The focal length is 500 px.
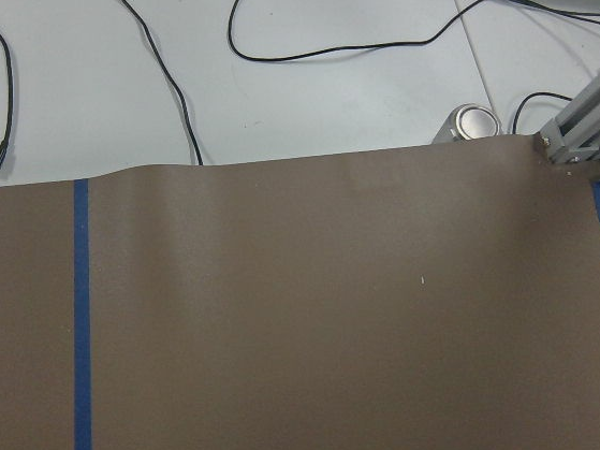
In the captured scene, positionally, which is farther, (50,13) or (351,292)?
(50,13)

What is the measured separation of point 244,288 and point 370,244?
0.099m

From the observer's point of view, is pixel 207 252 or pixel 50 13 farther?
pixel 50 13

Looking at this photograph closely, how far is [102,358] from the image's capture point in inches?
12.92

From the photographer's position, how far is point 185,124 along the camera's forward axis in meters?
0.514

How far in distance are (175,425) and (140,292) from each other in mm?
90

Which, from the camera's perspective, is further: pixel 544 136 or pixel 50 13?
pixel 50 13

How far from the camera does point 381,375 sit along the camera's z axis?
0.340m

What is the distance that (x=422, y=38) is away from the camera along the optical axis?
0.582 m

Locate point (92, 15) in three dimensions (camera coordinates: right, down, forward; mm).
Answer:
(-229, -232, 550)

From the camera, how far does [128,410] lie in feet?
1.047

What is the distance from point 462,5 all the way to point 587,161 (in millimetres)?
295

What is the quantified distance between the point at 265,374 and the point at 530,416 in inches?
7.21

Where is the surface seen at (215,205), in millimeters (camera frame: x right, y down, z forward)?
(-63, -14, 371)

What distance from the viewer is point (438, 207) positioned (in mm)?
387

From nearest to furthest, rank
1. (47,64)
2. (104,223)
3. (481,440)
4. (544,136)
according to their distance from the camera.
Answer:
1. (481,440)
2. (104,223)
3. (544,136)
4. (47,64)

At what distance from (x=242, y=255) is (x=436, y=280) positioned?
0.471 feet

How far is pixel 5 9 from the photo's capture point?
1.779 ft

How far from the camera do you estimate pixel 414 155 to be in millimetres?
401

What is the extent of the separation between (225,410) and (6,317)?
15.7cm

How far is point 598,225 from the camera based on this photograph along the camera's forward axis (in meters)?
0.394

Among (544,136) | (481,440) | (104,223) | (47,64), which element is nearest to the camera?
(481,440)

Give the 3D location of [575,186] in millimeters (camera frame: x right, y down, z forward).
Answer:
(225, -32, 403)
